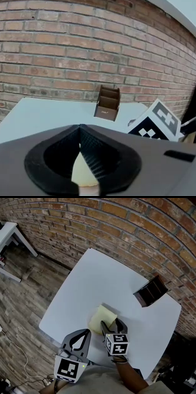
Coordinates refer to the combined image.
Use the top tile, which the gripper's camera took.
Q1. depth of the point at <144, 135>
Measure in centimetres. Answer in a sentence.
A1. From the lens, the point at <144, 135> is about 13.3 centimetres away.

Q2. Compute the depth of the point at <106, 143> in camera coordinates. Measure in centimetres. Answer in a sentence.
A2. In this image, the depth of the point at <106, 143> is roughly 7.7 centimetres.

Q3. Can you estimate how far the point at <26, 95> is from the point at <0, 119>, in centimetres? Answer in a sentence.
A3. The point at <26, 95> lies at a distance from the point at <0, 119> of about 31.4 centimetres.

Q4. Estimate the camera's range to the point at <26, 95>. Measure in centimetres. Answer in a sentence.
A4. The camera sees the point at <26, 95> at a depth of 44.7 centimetres.

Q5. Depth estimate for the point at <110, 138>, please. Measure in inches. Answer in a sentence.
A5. The estimated depth of the point at <110, 138> from the camera is 3.4 inches.

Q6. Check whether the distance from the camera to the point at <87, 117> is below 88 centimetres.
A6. yes

